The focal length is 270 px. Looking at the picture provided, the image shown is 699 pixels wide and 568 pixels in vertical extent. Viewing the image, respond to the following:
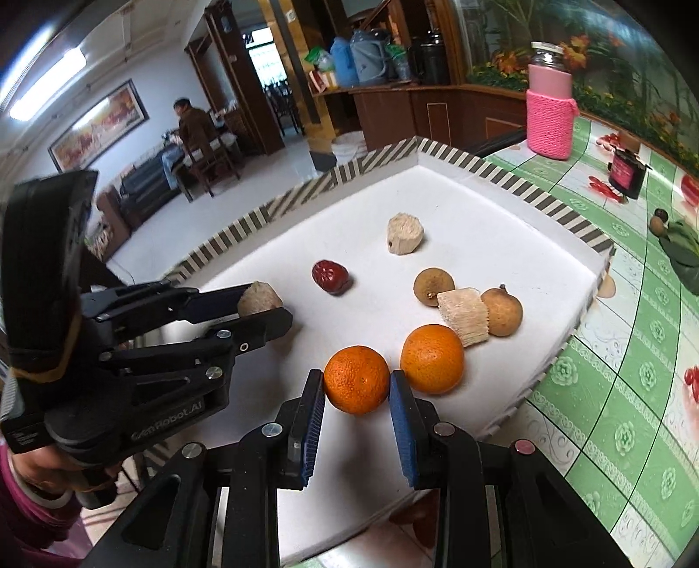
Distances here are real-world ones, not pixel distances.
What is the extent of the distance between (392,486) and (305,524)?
0.051 metres

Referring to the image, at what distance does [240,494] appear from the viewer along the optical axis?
5.1 centimetres

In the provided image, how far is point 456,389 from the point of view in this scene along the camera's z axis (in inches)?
5.19

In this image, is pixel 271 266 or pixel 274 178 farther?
pixel 274 178

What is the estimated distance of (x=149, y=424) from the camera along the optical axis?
2.70 inches

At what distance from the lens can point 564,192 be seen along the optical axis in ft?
0.715

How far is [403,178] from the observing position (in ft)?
0.838

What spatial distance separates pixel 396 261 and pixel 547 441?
156 millimetres

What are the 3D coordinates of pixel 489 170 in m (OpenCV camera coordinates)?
(0.122, -0.125, 0.193)

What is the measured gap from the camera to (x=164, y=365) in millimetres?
93

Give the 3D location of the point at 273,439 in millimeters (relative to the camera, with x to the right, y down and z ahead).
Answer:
(-24, 39, 73)

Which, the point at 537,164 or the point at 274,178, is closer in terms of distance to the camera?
the point at 537,164

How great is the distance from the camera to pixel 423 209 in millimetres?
221

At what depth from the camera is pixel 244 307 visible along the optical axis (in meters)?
0.158

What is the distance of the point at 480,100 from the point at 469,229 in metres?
1.217

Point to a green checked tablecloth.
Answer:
(647, 393)

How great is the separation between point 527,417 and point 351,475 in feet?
0.322

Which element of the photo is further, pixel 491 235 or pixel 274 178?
pixel 274 178
